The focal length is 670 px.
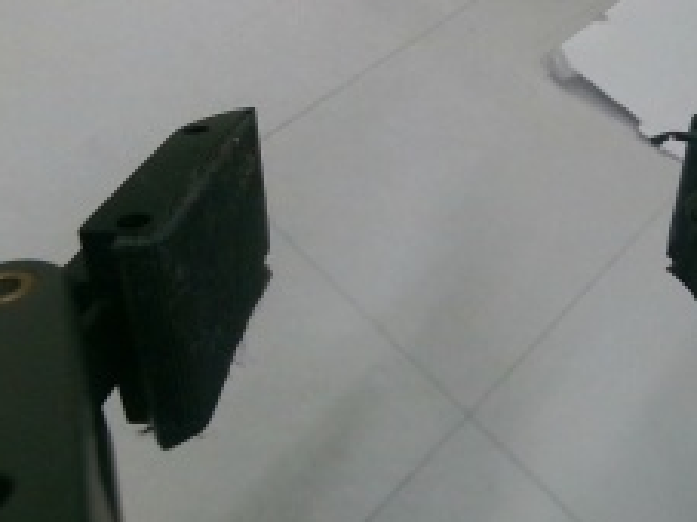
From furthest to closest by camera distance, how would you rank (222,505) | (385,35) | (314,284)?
1. (385,35)
2. (314,284)
3. (222,505)

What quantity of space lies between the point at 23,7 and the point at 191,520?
16.4 centimetres

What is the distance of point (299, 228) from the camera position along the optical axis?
0.566ft

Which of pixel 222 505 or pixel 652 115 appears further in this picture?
pixel 652 115

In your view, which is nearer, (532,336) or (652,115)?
(532,336)

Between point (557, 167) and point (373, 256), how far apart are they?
59 mm

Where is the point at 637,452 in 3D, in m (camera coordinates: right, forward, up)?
(0.064, 0.143, -0.043)

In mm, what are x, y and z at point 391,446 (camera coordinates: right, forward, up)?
(10, 145, -40)

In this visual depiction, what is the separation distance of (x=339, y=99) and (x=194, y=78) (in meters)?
0.043

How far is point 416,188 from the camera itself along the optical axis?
0.585ft

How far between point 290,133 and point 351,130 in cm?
1.7

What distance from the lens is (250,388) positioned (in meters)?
0.153

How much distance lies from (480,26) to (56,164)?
0.131 m

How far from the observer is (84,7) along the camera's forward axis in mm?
213

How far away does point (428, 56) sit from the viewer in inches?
7.96

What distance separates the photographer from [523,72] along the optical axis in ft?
0.653

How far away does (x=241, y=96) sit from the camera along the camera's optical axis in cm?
19.4

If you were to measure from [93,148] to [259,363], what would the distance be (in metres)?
0.078

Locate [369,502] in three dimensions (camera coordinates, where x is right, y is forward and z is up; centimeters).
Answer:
(0.5, 14.0, -4.9)

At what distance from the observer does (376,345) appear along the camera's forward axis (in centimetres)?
15.7

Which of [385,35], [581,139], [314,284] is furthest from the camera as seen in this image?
[385,35]

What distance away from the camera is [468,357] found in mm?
155

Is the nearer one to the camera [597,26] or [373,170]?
[373,170]
